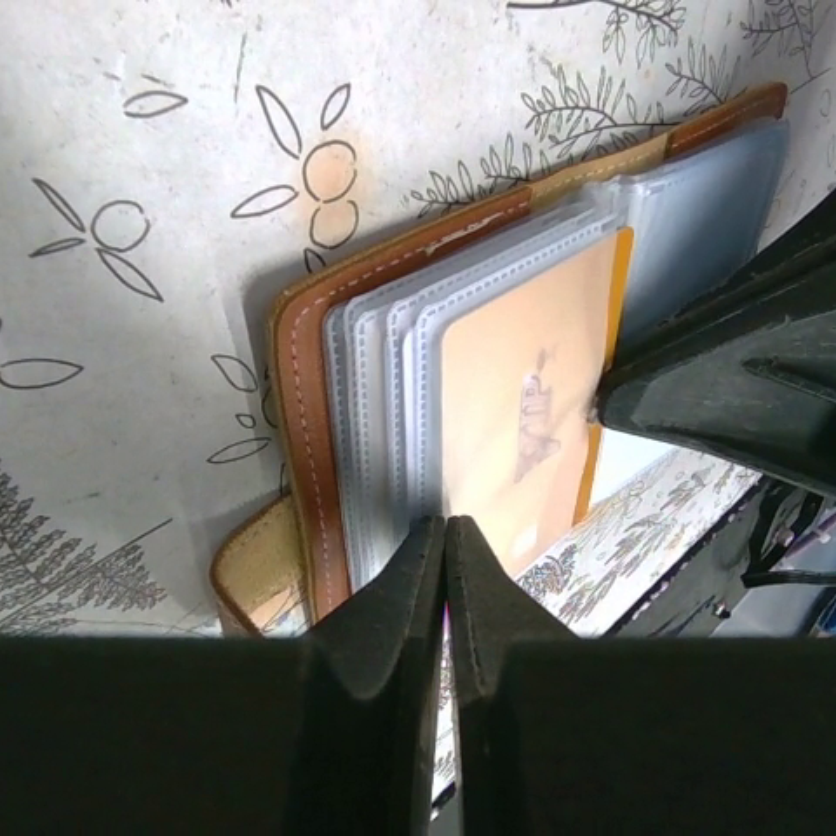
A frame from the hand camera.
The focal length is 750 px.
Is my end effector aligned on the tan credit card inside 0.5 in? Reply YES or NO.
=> NO
